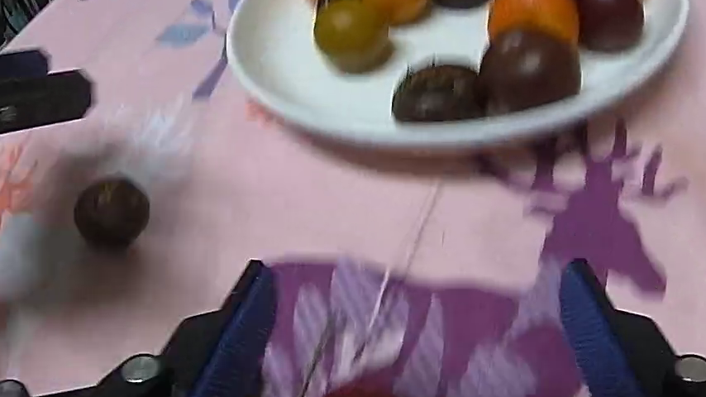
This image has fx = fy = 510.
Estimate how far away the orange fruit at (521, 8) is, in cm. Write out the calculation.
True size: about 4.0 cm
Edge pixels: (491, 6), (577, 12)
Size in the image = sqrt((577 - 491)^2 + (12 - 6)^2) = 86 px
Depth = focal length * true size / size in the image = 510 * 4.0 / 86 = 23.7 cm
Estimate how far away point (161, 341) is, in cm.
18.0
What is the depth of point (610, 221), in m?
0.18
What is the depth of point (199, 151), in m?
0.25
